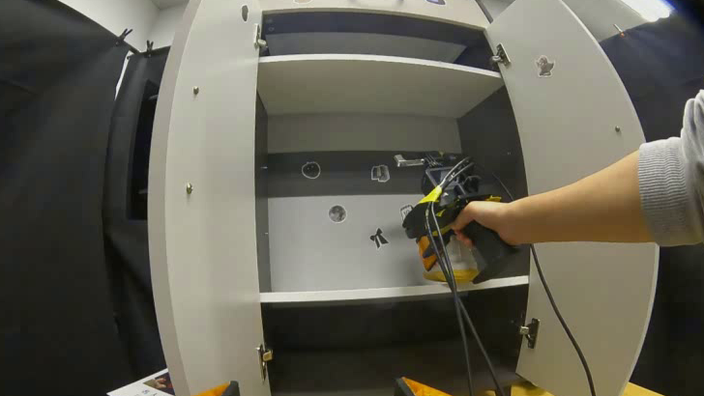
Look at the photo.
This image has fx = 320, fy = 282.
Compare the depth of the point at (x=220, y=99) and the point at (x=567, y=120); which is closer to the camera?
The point at (x=220, y=99).
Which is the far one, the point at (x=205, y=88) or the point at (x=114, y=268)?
The point at (x=114, y=268).
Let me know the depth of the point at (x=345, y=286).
67.2 cm.
